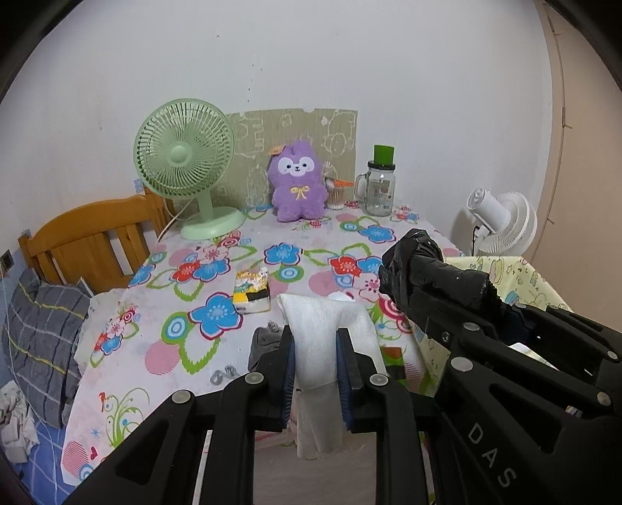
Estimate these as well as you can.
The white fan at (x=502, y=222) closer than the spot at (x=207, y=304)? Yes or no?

No

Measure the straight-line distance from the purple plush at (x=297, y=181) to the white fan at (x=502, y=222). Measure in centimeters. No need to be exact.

69 centimeters

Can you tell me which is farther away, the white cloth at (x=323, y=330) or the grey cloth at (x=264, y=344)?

The grey cloth

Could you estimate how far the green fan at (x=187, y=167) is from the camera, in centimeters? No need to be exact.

38 centimeters

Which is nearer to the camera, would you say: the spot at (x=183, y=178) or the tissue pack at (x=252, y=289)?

The tissue pack at (x=252, y=289)

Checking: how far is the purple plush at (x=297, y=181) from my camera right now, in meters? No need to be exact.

0.54 meters

